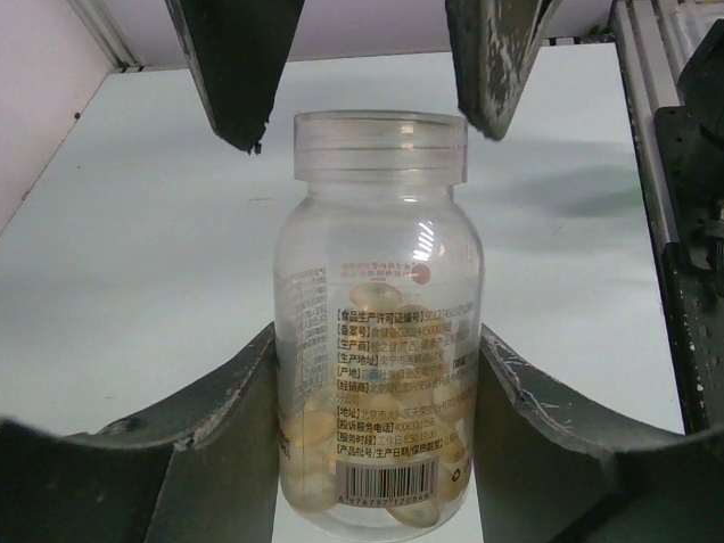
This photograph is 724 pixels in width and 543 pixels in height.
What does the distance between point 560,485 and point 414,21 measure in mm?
714

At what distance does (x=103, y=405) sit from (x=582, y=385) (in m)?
0.406

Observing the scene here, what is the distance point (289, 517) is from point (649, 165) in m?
0.448

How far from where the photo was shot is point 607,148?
1.594ft

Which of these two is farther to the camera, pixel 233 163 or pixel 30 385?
pixel 233 163

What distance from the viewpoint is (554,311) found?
1.326 ft

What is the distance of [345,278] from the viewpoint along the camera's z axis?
0.321 feet

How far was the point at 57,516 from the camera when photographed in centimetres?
4.8

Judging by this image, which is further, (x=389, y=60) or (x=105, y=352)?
(x=389, y=60)

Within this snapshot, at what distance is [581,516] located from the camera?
0.061 metres

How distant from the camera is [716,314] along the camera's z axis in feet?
1.208

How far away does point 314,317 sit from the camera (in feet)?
0.335

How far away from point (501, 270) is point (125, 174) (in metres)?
0.464

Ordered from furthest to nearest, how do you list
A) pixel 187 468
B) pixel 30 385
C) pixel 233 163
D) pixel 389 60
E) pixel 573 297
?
1. pixel 389 60
2. pixel 233 163
3. pixel 30 385
4. pixel 573 297
5. pixel 187 468

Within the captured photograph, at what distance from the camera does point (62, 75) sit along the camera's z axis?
0.696 m

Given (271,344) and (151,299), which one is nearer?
(271,344)

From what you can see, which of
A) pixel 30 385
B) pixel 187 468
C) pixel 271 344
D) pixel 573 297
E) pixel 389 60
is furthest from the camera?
pixel 389 60

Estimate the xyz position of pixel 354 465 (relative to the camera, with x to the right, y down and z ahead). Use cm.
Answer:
(-0.1, 4.1, 10.4)

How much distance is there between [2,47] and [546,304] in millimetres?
699

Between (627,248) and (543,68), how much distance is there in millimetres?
265

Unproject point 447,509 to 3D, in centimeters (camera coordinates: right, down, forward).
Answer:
(2.0, 5.5, 11.2)

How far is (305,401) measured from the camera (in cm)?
10.7

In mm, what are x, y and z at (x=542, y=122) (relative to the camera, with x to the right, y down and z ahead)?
(197, -163, 523)
